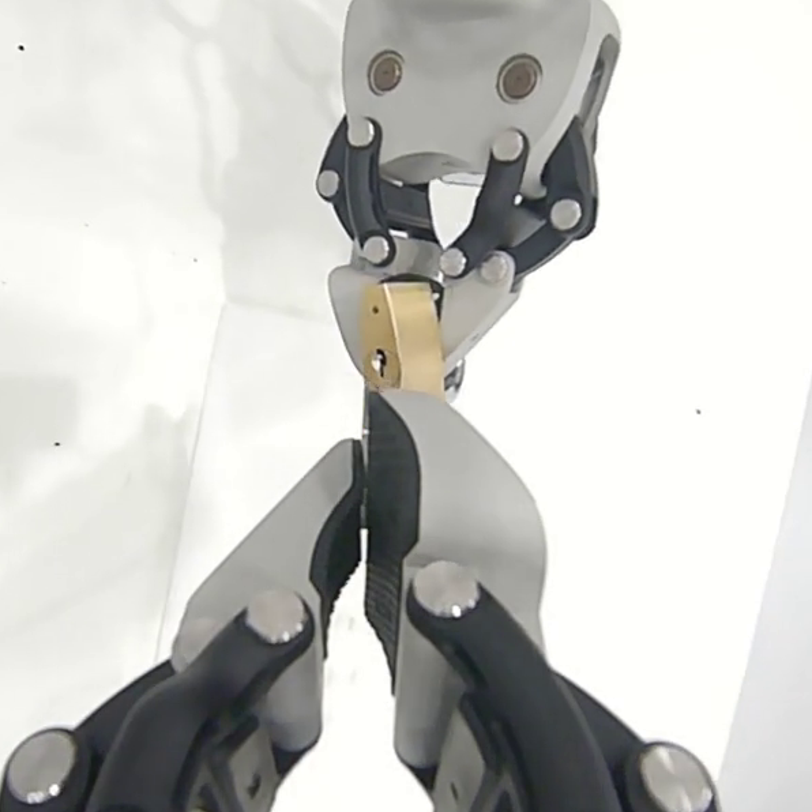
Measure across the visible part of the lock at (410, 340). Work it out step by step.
Physical span ≈ 2.3 cm
Endpoints: (360, 340), (442, 340)
Apparent span = 442 − 360 = 82 px
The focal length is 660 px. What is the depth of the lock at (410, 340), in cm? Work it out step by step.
Depth = focal length × physical span ÷ apparent span = 660 × 2.3 ÷ 82 = 18.5 cm
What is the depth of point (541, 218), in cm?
18.2
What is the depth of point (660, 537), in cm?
41.8
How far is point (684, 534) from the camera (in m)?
0.424
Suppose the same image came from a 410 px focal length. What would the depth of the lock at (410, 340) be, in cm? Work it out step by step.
Depth = focal length × physical span ÷ apparent span = 410 × 2.3 ÷ 82 = 11.5 cm
